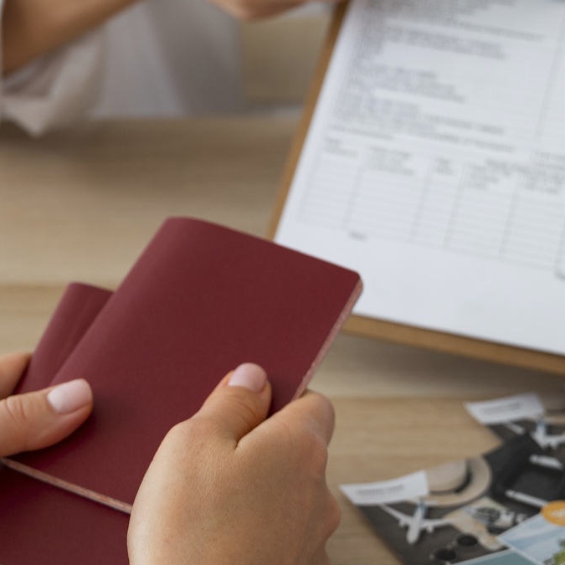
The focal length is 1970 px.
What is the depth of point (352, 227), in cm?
90.9
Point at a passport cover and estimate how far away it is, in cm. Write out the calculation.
Position in the image: (189, 348)
Endpoints: (25, 472), (303, 254)
Size in pixels = √((303 - 25)² + (472 - 254)²) = 353 px
Actual size ≈ 14.1 cm
Distance from the camera = focal length × actual size / size in pixels = 1970 × 14.1 / 353 = 78.7 cm
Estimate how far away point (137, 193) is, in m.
1.038
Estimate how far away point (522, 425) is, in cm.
85.0
